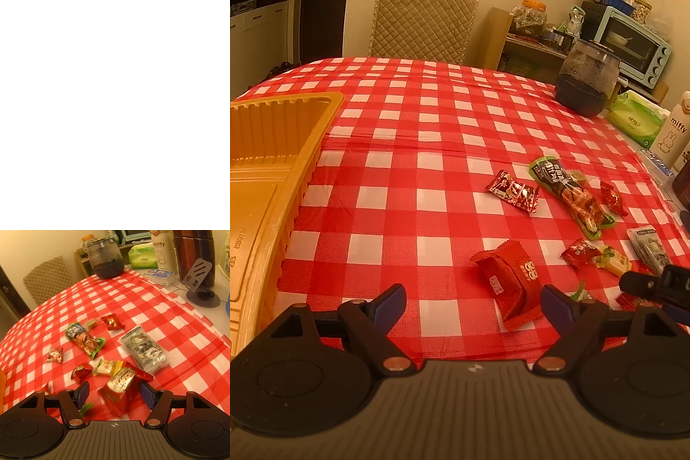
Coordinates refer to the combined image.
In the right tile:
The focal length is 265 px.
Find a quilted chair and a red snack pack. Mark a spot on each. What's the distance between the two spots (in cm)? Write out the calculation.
Quilted chair: at (421, 32), depth ~ 88.1 cm
Red snack pack: at (510, 283), depth ~ 18.1 cm
Offset in the image plane ~ 88.5 cm
Depth offset = 88.1 - 18.1 = 70.0 cm
Total distance = sqrt(offset in the image plane**2 + depth offset**2) = sqrt(88.5**2 + 70.0**2) = 112.8 cm
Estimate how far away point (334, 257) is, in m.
0.180
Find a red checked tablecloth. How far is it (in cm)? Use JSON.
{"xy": [446, 149], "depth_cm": 29.7}
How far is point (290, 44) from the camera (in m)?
1.865
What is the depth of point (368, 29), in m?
0.987
